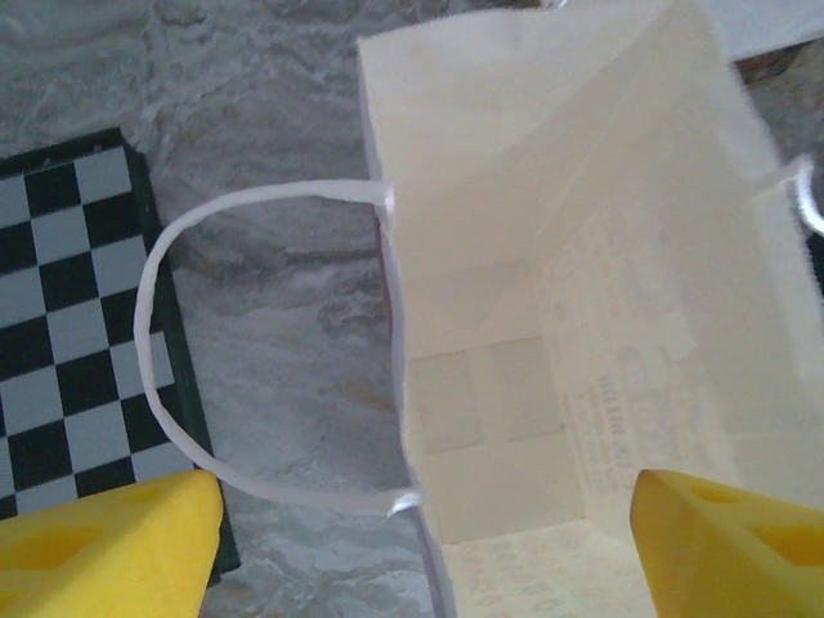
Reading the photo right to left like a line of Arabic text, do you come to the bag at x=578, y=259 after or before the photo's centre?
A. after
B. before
B
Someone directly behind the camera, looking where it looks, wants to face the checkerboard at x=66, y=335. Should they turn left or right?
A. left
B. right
A
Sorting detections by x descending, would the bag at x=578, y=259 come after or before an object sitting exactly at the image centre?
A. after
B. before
B
